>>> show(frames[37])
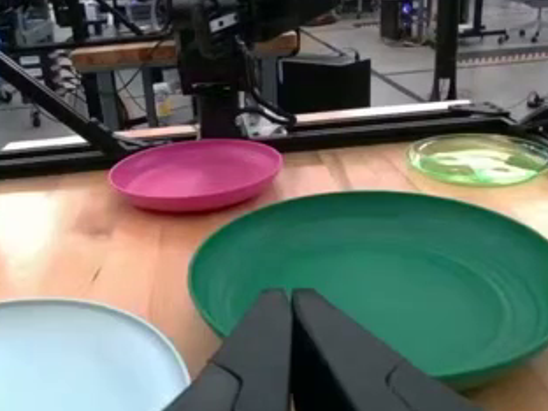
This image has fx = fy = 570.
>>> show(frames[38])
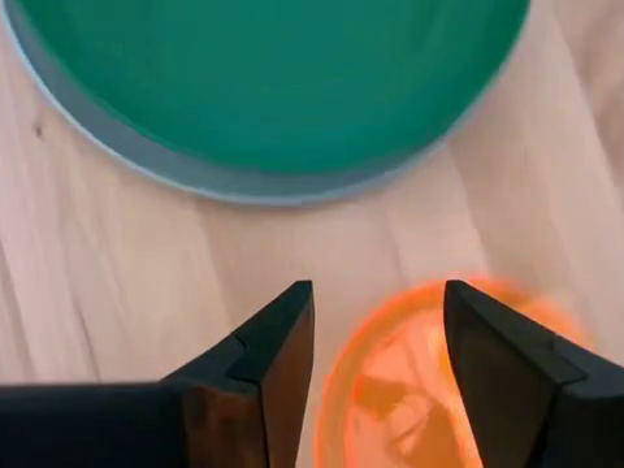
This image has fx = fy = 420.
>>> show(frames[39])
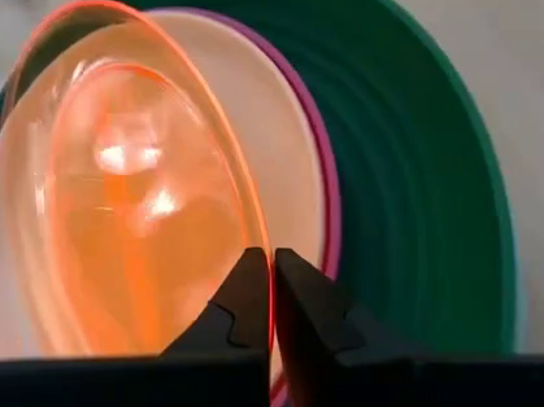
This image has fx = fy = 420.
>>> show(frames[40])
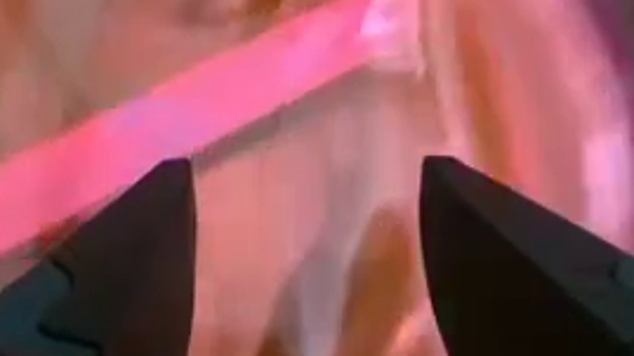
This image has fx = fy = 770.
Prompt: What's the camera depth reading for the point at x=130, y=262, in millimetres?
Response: The camera is 74 mm from the point at x=130, y=262.

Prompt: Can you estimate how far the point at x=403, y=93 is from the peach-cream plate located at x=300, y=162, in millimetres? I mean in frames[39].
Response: Estimated: 41 mm.

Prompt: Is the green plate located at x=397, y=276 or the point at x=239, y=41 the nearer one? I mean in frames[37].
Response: The green plate located at x=397, y=276, by the look of it.

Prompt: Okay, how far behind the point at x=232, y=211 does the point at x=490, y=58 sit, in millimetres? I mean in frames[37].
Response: Roughly 4576 mm.

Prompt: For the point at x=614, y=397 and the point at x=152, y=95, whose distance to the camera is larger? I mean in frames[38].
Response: The point at x=152, y=95 is farther.

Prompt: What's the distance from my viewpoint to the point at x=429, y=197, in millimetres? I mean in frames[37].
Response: The point at x=429, y=197 sits about 495 mm away.

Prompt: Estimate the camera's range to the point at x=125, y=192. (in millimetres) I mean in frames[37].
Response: I'd say 584 mm.

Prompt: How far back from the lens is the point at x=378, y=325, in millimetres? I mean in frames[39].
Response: 68 mm from the camera.

